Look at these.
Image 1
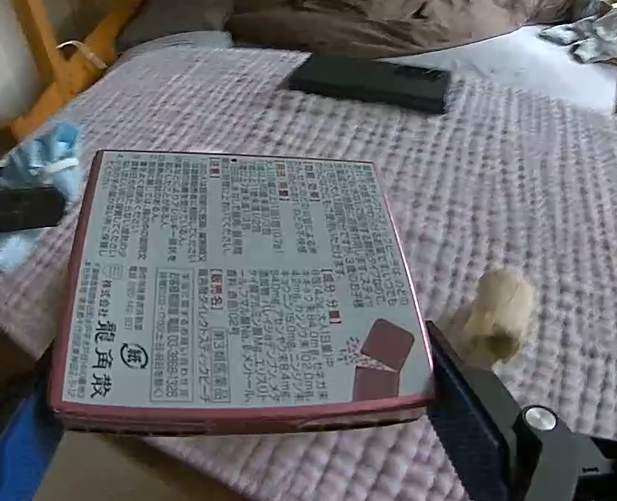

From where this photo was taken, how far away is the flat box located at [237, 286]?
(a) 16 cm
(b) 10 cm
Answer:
(b) 10 cm
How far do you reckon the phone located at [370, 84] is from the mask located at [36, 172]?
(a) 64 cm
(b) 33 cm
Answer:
(b) 33 cm
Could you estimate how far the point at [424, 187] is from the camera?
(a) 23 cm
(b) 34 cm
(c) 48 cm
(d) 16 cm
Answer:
(b) 34 cm
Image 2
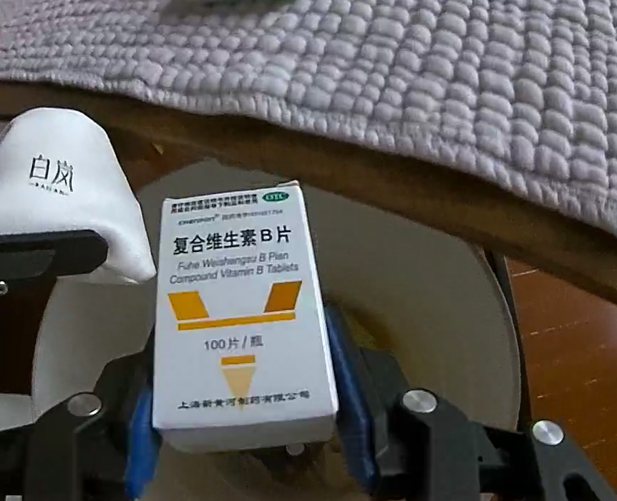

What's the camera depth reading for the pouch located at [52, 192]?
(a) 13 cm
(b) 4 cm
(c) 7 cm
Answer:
(a) 13 cm
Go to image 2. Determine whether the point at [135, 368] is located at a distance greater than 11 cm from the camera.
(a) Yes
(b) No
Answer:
(b) No
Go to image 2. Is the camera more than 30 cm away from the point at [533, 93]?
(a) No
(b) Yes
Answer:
(a) No
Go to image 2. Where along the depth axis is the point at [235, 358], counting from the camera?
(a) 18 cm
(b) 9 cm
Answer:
(b) 9 cm
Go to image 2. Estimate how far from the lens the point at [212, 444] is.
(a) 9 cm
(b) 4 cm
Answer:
(a) 9 cm
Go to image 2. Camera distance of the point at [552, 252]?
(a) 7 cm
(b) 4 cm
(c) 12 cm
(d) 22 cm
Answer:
(c) 12 cm
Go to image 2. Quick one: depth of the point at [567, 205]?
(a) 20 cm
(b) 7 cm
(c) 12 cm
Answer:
(c) 12 cm
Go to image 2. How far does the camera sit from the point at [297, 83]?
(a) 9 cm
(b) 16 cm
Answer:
(b) 16 cm
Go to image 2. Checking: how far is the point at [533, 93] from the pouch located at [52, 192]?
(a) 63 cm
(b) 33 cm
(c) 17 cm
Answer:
(c) 17 cm
